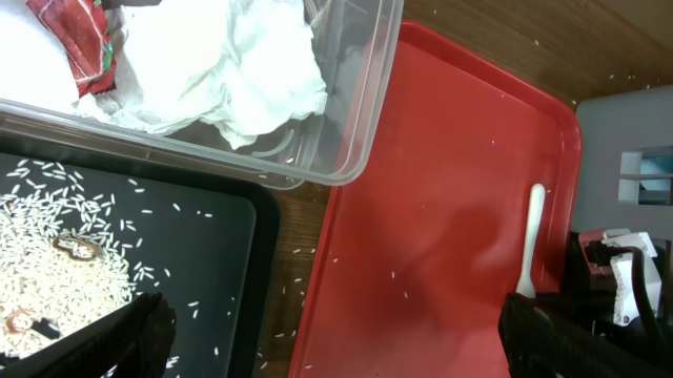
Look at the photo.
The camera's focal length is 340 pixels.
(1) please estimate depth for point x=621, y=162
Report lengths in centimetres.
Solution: Approx. 36.9 cm.
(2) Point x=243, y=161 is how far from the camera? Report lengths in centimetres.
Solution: Approx. 16.8 cm.
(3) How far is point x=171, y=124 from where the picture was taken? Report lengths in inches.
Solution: Approx. 8.5 in.
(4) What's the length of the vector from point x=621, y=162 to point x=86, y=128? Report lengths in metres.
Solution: Approx. 0.487 m.
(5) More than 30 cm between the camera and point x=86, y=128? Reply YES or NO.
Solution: NO.
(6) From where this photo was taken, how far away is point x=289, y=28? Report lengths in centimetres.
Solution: Approx. 24.8 cm.
